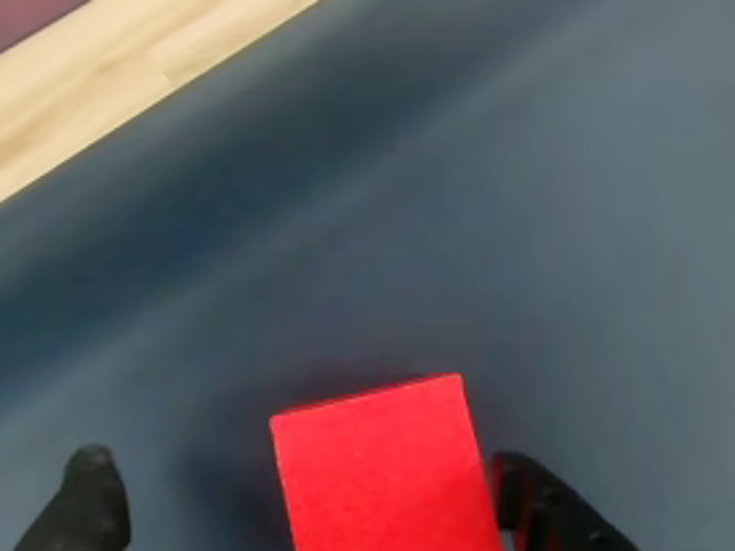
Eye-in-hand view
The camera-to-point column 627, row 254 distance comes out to 19.4 centimeters.
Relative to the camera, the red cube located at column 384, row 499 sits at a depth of 15.3 centimeters.
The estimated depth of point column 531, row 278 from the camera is 19.2 centimeters.
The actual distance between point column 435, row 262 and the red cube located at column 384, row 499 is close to 5.0 centimeters.
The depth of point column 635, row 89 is 20.4 centimeters.
